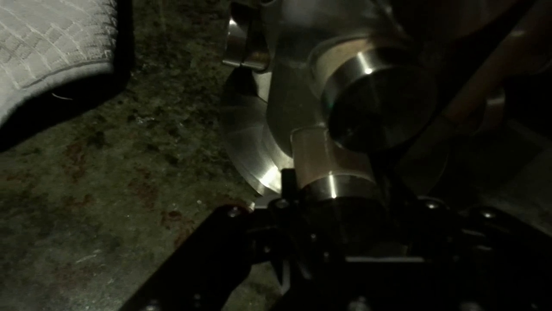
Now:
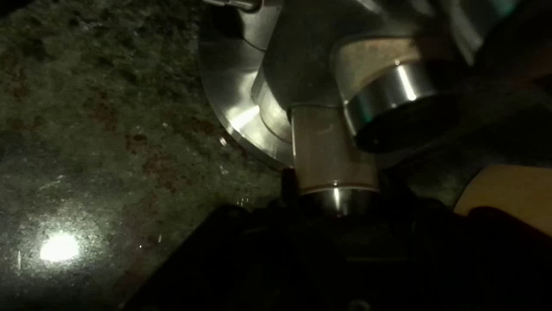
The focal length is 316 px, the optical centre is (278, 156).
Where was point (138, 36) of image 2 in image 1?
[183, 126]
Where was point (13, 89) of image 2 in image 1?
[72, 172]
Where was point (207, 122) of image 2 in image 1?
[239, 199]
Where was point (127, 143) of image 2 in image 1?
[162, 219]
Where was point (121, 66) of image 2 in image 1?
[166, 151]
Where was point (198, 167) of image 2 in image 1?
hidden
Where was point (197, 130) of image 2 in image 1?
hidden
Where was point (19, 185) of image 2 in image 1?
[58, 259]
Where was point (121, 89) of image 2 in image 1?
[163, 170]
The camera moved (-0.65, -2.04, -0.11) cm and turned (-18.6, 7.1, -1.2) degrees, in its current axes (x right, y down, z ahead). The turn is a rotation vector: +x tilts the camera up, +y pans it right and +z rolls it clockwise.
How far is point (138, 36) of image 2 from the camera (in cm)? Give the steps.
Same point in image 1: (183, 126)
Lens distortion: small
With the camera's turn undone = (183, 126) rotated by (18.6, -7.1, 1.2) degrees = (129, 8)
Shift in y = 8 - 36 = -28 px
Pixels from centre = 8 - 156 = -148 px
Depth = (focal length × move down - pixels from centre × move ahead) / shift = (316 × (-2.04) - (-148) × (-0.11)) / (-28) = (-644.64 - 16.28) / (-28) = -660.92 / (-28) = 23.6 cm
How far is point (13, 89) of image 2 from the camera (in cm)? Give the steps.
Same point in image 1: (72, 172)
Lens distortion: small
With the camera's turn undone = (72, 172) rotated by (18.6, -7.1, 1.2) degrees = (1, 58)
Shift in y = 58 - 89 = -31 px
Pixels from centre = 58 - 156 = -98 px
Depth = (focal length × move down - pixels from centre × move ahead) / shift = (316 × (-2.04) - (-98) × (-0.11)) / (-31) = (-644.64 - 10.78) / (-31) = -655.42 / (-31) = 21.1 cm
